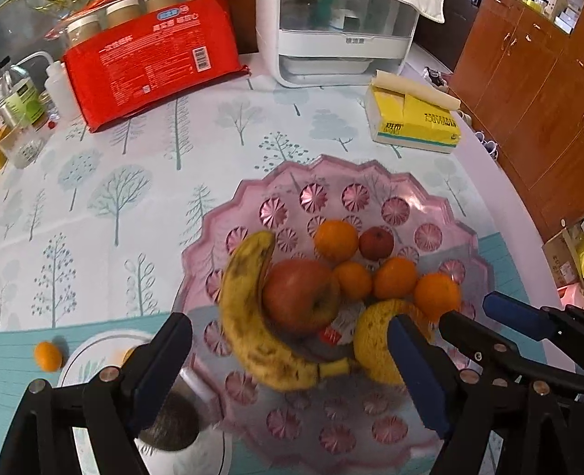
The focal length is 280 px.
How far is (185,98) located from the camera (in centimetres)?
41.2

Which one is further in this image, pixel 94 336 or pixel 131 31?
pixel 131 31

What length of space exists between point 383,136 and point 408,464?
0.402 meters

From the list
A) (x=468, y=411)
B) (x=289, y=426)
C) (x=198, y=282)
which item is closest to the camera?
(x=468, y=411)

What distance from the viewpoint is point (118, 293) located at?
25.6 centimetres

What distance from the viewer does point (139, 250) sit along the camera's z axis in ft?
0.920

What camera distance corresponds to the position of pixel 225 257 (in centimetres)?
23.2

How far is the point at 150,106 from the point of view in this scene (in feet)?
1.321

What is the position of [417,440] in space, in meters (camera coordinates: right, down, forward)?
(0.095, 0.151, 0.155)

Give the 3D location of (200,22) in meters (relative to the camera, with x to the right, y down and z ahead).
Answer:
(-0.141, -0.341, 0.333)

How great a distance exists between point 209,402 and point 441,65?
3.033 metres

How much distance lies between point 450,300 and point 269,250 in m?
0.159

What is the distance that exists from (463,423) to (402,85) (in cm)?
39.6

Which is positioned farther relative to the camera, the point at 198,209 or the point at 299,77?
the point at 299,77

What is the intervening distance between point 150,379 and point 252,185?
0.636ft

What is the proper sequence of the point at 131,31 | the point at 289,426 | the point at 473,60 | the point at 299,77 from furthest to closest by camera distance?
the point at 473,60 → the point at 299,77 → the point at 131,31 → the point at 289,426

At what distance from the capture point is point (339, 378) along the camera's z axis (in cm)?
22.4

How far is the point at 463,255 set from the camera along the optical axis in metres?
0.237

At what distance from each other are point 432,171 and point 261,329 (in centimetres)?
32.1

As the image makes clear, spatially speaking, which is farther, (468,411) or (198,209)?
(198,209)

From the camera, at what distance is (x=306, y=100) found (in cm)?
41.7

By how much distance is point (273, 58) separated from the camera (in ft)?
1.217

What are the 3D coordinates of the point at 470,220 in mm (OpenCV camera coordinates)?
(242, -23, 327)
